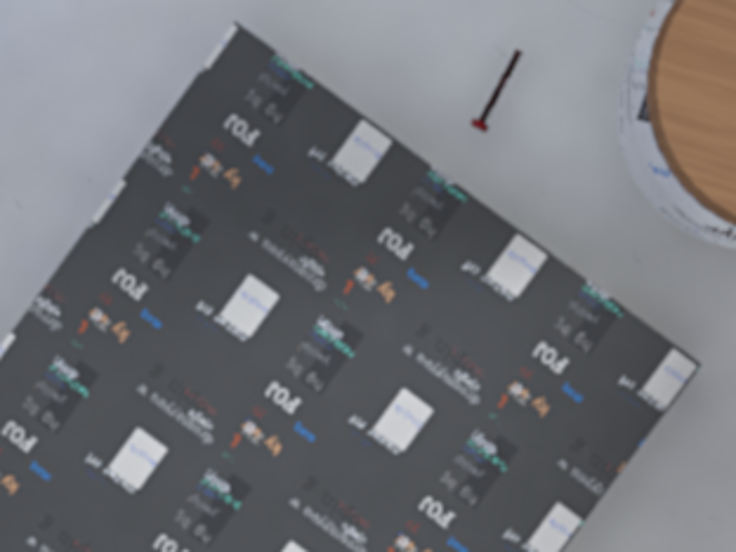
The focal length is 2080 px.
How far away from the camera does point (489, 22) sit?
24.98 inches

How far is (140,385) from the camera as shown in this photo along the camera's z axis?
0.62 m

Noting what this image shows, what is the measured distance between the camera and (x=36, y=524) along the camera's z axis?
62.4cm

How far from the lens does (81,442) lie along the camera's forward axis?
2.042 ft

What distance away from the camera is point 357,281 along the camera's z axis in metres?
0.61
